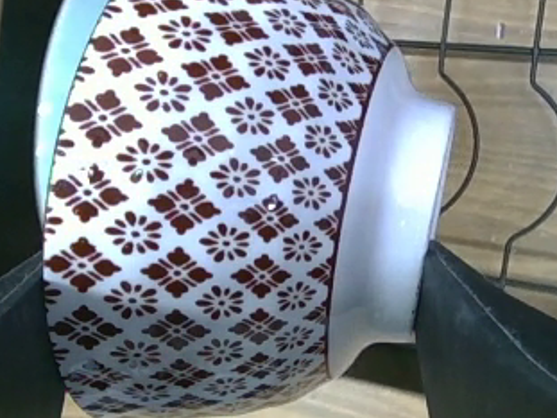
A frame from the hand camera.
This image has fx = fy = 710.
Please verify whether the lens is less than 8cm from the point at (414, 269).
No.

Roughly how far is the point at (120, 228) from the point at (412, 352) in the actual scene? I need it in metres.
0.189m.

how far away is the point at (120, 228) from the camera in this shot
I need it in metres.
0.115m.

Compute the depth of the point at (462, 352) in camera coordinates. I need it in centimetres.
11.1cm.

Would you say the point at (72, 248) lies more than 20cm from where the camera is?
No.

